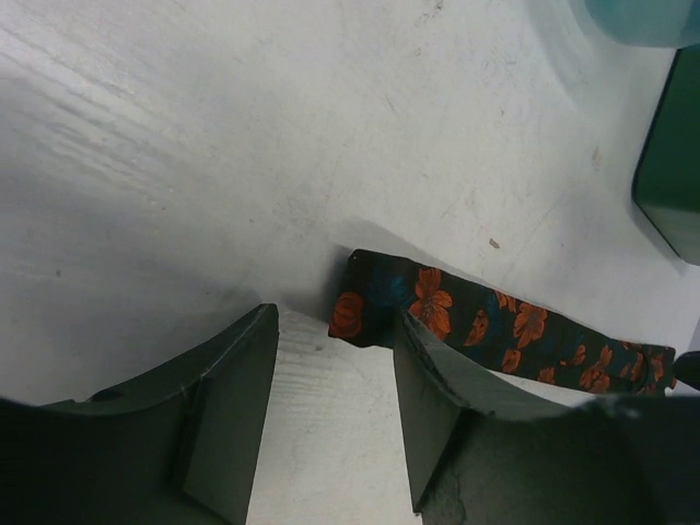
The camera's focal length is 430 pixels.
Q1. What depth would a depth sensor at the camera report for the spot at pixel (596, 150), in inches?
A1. 12

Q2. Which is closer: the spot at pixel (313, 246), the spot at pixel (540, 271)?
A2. spot at pixel (313, 246)

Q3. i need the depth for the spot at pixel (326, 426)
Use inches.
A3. 7

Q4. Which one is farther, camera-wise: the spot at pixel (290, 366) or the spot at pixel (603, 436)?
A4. spot at pixel (290, 366)

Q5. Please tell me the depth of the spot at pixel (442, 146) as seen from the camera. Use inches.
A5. 8

